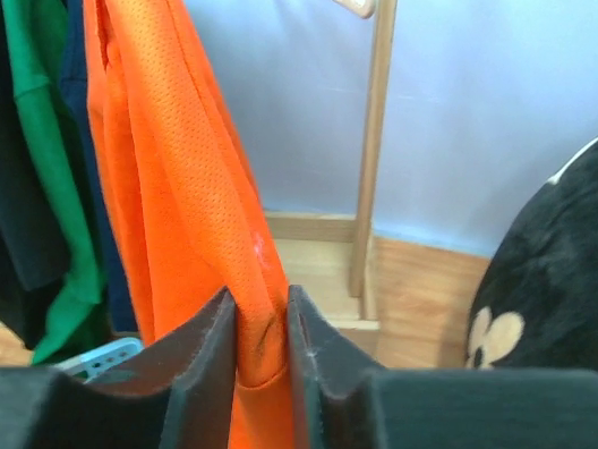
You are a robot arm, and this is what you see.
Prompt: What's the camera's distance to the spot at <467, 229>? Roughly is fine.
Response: approx. 0.75 metres

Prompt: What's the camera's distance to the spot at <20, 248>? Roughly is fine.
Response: approx. 0.32 metres

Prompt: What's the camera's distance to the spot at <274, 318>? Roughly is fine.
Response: approx. 0.13 metres

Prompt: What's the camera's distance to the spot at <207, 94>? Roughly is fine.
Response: approx. 0.13 metres

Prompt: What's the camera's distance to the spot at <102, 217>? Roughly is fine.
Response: approx. 0.32 metres

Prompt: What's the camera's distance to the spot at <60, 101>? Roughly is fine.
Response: approx. 0.32 metres

